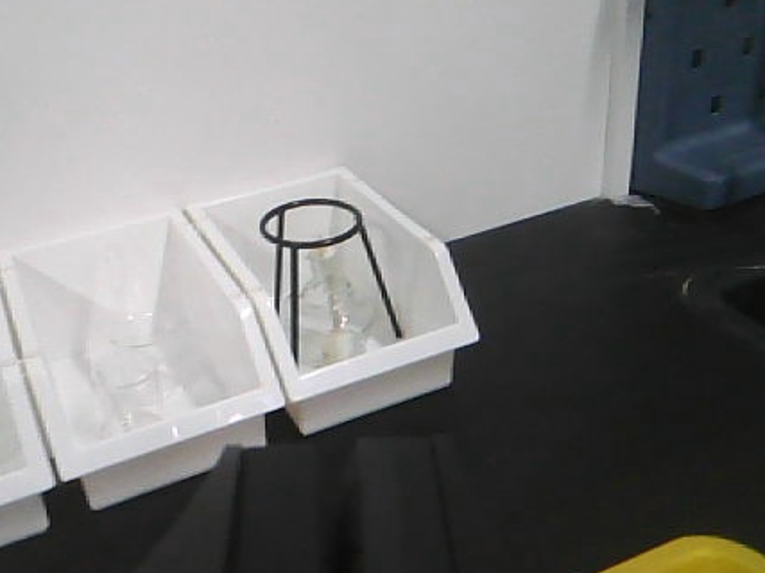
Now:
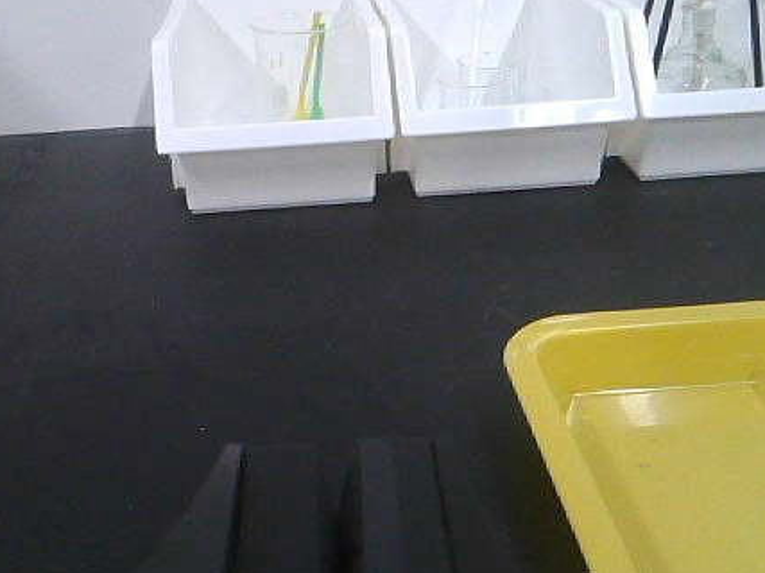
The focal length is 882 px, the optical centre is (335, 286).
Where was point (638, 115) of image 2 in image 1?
[285, 401]
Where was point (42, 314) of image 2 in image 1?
out of view
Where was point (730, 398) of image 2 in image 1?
out of view
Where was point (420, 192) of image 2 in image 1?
[96, 506]
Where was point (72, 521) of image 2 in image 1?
out of view
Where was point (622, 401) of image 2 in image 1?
out of view
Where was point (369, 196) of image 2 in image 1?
[43, 527]
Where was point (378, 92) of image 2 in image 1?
[27, 442]
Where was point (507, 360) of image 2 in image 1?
out of view
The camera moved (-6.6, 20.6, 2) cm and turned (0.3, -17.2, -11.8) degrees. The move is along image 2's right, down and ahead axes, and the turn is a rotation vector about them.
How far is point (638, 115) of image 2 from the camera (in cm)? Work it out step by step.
Same point in image 1: (285, 401)
Lens distortion: small
Corrected for the turn = (285, 401) rotated by (-0.3, 17.2, 11.8) degrees = (528, 423)
Disparity in y = 423 - 115 = 308 px
Pixels from centre = 423 - 286 = 137 px
Depth = (focal length * move down - pixels from centre * move ahead) / disparity = (882 * 20.6 - 137 * 2) / 308 = (18169.2 - 274) / 308 = 17895.2 / 308 = 58.1 cm
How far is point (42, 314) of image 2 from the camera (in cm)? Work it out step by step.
Same point in image 1: out of view, so can't triangulate
Depth by eye: about 50.6 cm
